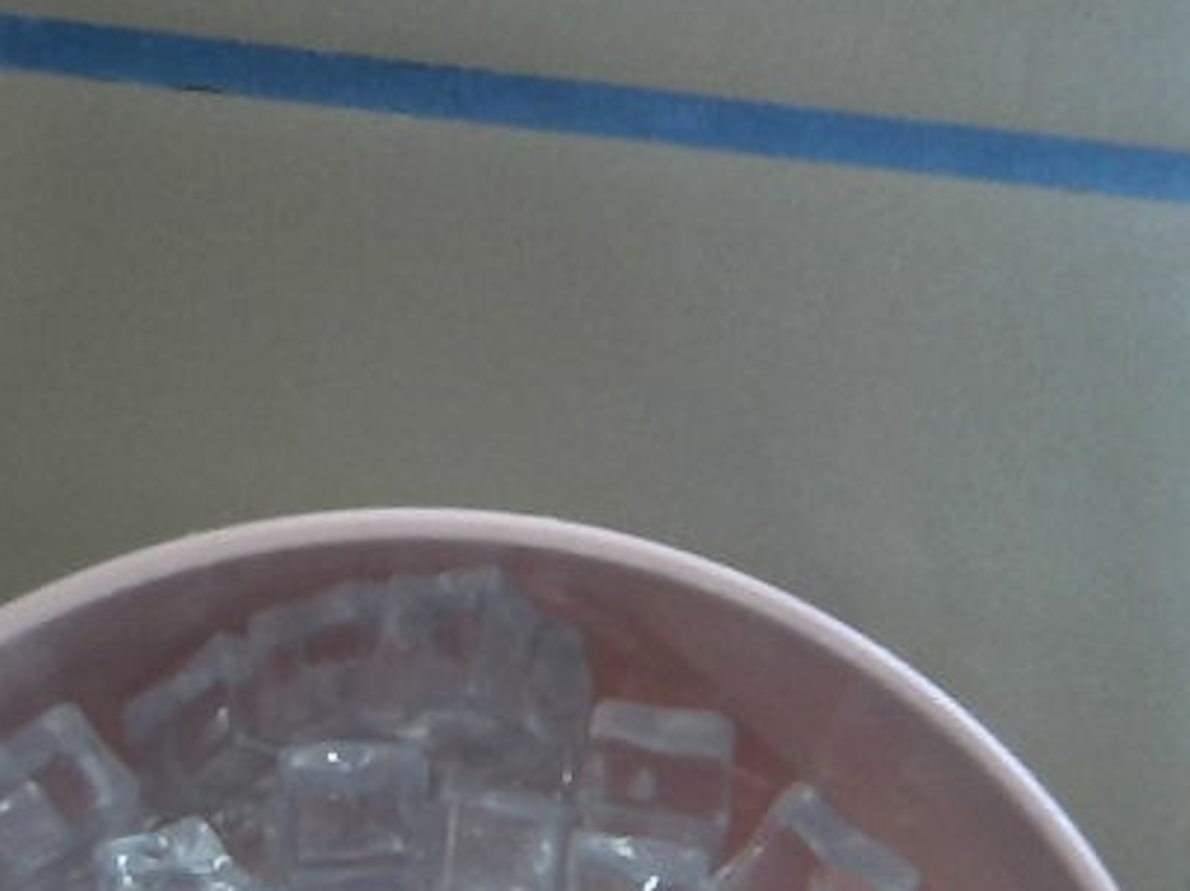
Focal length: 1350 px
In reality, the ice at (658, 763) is 23 millimeters wide.
